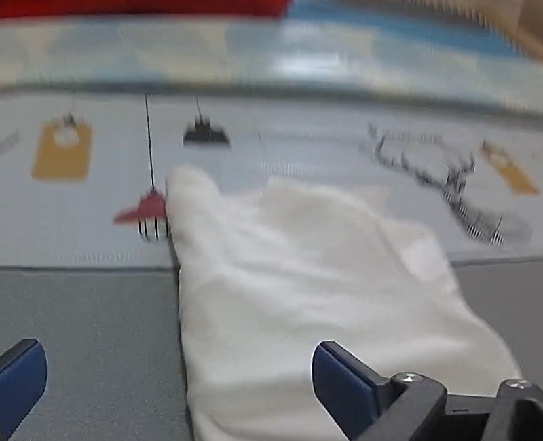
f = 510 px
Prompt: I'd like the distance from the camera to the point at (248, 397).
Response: Approx. 295 mm

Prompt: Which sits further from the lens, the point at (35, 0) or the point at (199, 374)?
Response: The point at (35, 0)

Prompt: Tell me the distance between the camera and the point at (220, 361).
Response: Approx. 310 mm

